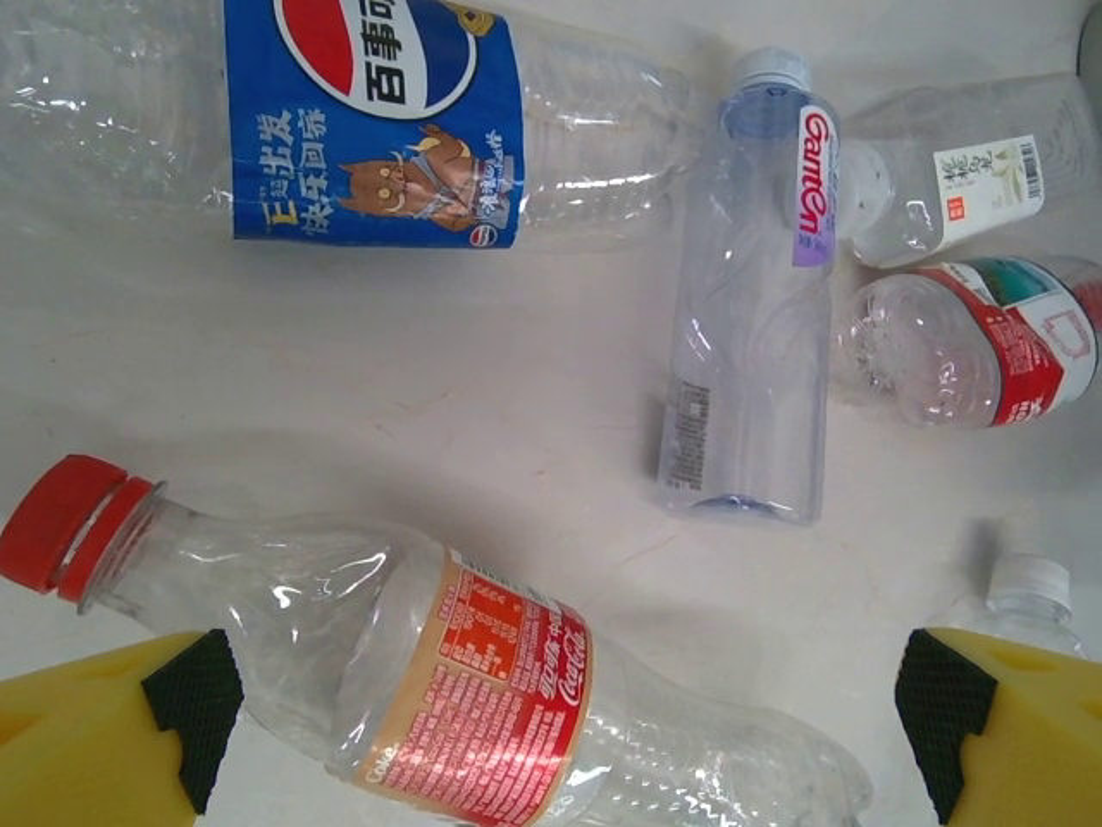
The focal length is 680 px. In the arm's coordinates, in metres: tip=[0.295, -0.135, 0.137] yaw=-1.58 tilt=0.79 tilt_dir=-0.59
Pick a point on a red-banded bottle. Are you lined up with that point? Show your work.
Red-banded bottle: pixel (982, 338)
Where the gripper would land if lowered straight down: (418, 619)
Offset right in the image ≈ 0.228 m
Offset up in the image ≈ 0.094 m
Image right, in the arm's axes = (cos(yaw), sin(yaw)) = (cos(-1.58), sin(-1.58)) = (-0.009, -1.000)
Image up, in the arm's axes = (-sin(yaw), cos(yaw)) = (1.000, -0.009)
Move = offset right × image right + offset up × image up = 0.228 × (-0.009, -1.000) + 0.094 × (1.000, -0.009) = (0.092, -0.229) m
Target = tip + move = (0.295, -0.135) + (0.092, -0.229) = (0.387, -0.364) m
Length of the move = √(0.092² + (-0.229)²) = 0.247 m
Lined up (within 0.02 m)? 0.247 ≥ 0.02, so no
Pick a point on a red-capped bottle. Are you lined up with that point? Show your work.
Red-capped bottle: pixel (429, 671)
Where the gripper would land if lowered straight down: (418, 619)
Offset right in the image ≈ 0.002 m
Offset up in the image ≈ -0.012 m
Image right, in the arm's axes = (cos(yaw), sin(yaw)) = (cos(-1.58), sin(-1.58)) = (-0.009, -1.000)
Image up, in the arm's axes = (-sin(yaw), cos(yaw)) = (1.000, -0.009)
Move = offset right × image right + offset up × image up = 0.002 × (-0.009, -1.000) + (-0.012) × (1.000, -0.009) = (-0.012, -0.002) m
Target = tip + move = (0.295, -0.135) + (-0.012, -0.002) = (0.283, -0.137) m
Length of the move = √((-0.012)² + (-0.002)²) = 0.012 m
Lined up (within 0.02 m)? 0.012 < 0.02, so yes
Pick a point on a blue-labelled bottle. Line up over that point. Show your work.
Blue-labelled bottle: pixel (379, 123)
Where the gripper would land if lowered straight down: (418, 619)
Offset right in the image ≈ -0.012 m
Offset up in the image ≈ 0.123 m
Image right, in the arm's axes = (cos(yaw), sin(yaw)) = (cos(-1.58), sin(-1.58)) = (-0.009, -1.000)
Image up, in the arm's axes = (-sin(yaw), cos(yaw)) = (1.000, -0.009)
Move = offset right × image right + offset up × image up = -0.012 × (-0.009, -1.000) + 0.123 × (1.000, -0.009) = (0.123, 0.011) m
Target = tip + move = (0.295, -0.135) + (0.123, 0.011) = (0.418, -0.124) m
Length of the move = √(0.123² + 0.011²) = 0.123 m
Lined up already (within 0.02 m)? 0.123 ≥ 0.02, so no
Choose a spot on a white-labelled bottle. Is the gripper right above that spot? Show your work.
White-labelled bottle: pixel (965, 181)
Where the gripper would land if lowered straight down: (418, 619)
Offset right in the image ≈ 0.235 m
Offset up in the image ≈ 0.165 m
Image right, in the arm's axes = (cos(yaw), sin(yaw)) = (cos(-1.58), sin(-1.58)) = (-0.009, -1.000)
Image up, in the arm's axes = (-sin(yaw), cos(yaw)) = (1.000, -0.009)
Move = offset right × image right + offset up × image up = 0.235 × (-0.009, -1.000) + 0.165 × (1.000, -0.009) = (0.163, -0.236) m
Target = tip + move = (0.295, -0.135) + (0.163, -0.236) = (0.458, -0.371) m
Length of the move = √(0.163² + (-0.236)²) = 0.287 m
Lined up (within 0.02 m)? 0.287 ≥ 0.02, so no
